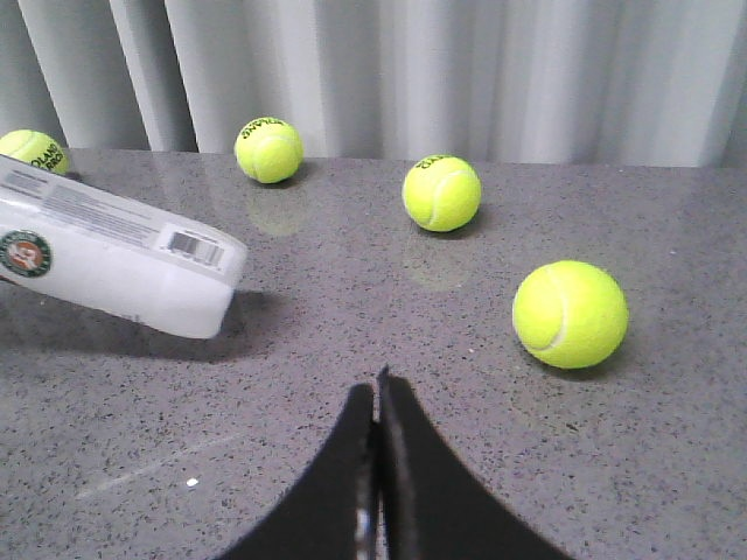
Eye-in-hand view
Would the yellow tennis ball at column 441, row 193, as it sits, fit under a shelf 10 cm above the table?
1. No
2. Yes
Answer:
2
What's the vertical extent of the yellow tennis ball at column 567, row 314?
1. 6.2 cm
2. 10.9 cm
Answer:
1
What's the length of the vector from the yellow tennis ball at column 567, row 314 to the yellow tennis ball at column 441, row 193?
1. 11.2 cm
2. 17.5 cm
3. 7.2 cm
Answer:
2
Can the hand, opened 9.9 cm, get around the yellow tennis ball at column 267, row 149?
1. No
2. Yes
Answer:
2
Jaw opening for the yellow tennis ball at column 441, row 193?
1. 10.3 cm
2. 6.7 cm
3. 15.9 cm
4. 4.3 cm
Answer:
2
